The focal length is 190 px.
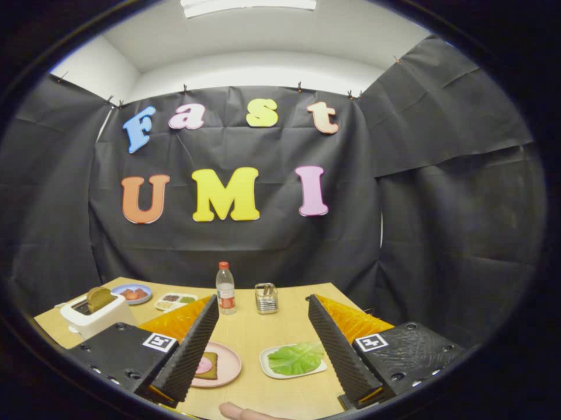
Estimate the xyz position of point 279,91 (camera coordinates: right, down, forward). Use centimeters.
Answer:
(0.8, -94.8, 105.5)

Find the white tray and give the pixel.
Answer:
[265,363]

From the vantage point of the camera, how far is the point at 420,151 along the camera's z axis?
0.704 metres

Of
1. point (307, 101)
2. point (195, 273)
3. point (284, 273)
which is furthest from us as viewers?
point (307, 101)

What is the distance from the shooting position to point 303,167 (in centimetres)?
102.1

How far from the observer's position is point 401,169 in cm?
84.6

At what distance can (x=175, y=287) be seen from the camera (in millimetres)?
735

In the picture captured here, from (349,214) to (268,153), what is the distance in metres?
0.601

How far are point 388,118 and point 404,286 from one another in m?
1.106

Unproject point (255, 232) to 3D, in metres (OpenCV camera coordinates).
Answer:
(-0.129, 0.134, 0.970)

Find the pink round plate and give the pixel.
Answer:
[232,363]

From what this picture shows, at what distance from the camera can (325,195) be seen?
102.7 centimetres

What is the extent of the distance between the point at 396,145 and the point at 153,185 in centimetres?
139.5

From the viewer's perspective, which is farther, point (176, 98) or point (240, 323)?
point (176, 98)

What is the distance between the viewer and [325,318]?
100 mm

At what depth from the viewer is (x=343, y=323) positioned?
92 millimetres

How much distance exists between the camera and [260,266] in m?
0.959

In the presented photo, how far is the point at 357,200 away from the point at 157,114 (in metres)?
1.425

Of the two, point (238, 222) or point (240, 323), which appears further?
point (238, 222)

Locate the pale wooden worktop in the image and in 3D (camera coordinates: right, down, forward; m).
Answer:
(265, 326), at (-0.042, 0.432, 0.492)

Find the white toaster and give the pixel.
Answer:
(96, 316)
